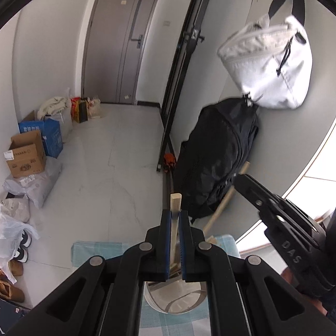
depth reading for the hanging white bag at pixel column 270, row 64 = 21.9 centimeters
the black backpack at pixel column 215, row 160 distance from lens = 44.1 centimeters
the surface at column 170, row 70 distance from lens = 177.1 centimeters
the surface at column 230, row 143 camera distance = 40.3 centimeters
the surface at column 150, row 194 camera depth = 102.9 centimeters
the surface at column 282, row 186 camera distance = 33.7 centimeters
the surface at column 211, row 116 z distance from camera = 46.7 centimeters
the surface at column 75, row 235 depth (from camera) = 68.9 centimeters
